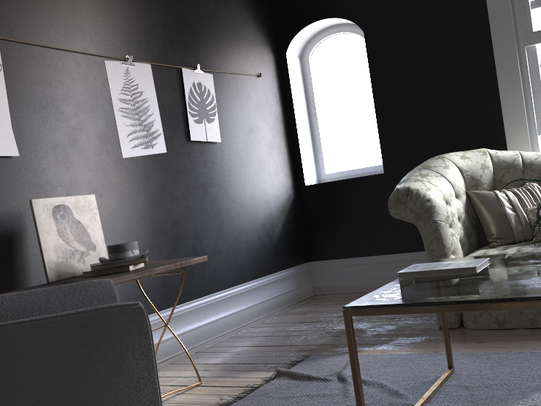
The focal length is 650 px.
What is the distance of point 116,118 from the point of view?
14.4 feet

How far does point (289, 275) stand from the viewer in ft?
19.8

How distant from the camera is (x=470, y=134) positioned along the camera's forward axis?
553 centimetres

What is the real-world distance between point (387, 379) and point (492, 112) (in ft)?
10.0

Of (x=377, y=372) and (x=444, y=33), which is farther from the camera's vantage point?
(x=444, y=33)

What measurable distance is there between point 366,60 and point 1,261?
13.3ft

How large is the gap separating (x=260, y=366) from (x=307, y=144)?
311 centimetres

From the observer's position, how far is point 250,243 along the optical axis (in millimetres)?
5572

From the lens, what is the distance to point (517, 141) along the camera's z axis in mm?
5209

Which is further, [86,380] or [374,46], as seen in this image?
[374,46]

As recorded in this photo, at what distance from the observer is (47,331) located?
1225 mm

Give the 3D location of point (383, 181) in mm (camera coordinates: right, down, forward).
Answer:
(1045, -199, 5961)

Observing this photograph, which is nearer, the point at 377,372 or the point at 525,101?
the point at 377,372

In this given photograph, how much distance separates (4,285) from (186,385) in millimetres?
1137

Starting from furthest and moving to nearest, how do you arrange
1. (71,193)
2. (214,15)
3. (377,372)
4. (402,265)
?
(402,265) → (214,15) → (71,193) → (377,372)

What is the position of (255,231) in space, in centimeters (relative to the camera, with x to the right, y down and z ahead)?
(-13, 25, 567)

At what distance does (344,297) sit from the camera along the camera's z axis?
5936 mm

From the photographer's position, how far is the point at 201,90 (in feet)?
17.1

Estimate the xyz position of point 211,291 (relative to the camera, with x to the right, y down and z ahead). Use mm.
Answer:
(-458, 689, 5022)

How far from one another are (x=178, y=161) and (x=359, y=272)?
221 centimetres

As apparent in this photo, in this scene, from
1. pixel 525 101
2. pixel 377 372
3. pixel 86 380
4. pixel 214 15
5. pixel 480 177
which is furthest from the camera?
pixel 214 15

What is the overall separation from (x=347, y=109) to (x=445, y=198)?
239cm

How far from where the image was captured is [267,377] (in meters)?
3.57
